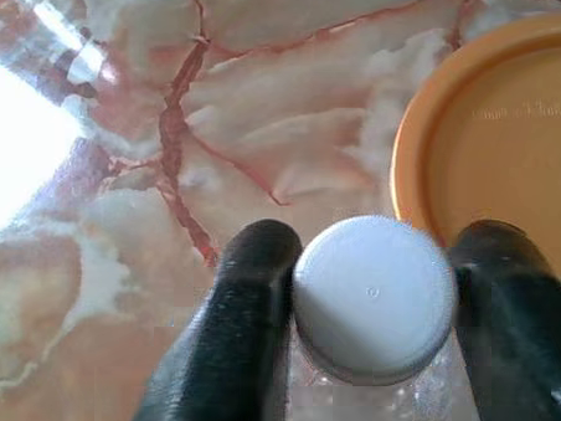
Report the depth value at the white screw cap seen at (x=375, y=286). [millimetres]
approx. 85 millimetres
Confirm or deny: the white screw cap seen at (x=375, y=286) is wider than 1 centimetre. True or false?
true
